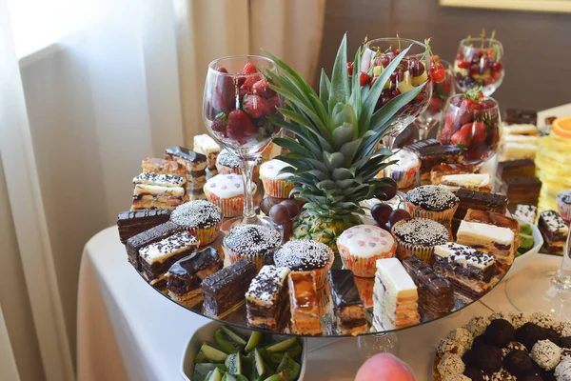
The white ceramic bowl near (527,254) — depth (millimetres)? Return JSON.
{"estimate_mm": 1075}

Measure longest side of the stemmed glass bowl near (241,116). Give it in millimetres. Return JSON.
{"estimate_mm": 189}

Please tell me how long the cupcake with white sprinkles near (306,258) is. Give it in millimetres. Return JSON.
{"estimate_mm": 62}

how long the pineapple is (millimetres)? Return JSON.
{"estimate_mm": 233}

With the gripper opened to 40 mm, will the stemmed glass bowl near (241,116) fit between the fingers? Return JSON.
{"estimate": false}

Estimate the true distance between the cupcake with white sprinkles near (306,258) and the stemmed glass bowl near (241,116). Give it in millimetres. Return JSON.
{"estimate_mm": 176}

